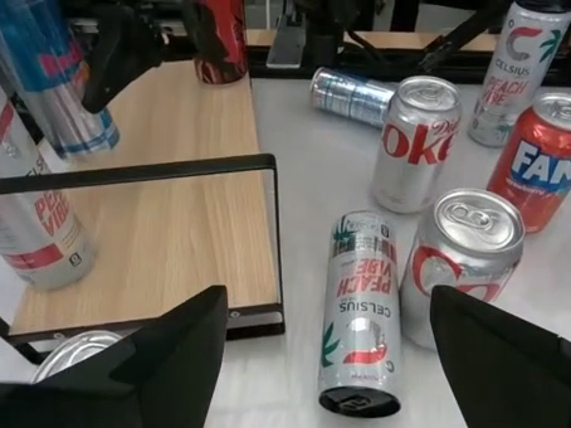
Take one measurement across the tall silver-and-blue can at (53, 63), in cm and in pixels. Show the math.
Physical size ≈ 5.0 cm
Edge pixels: (16, 87), (80, 47)
Apparent size = sqrt((80 - 16)^2 + (87 - 47)^2) = 75 px
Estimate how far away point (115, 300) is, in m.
0.300
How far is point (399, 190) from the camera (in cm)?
39.1
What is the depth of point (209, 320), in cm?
8.8
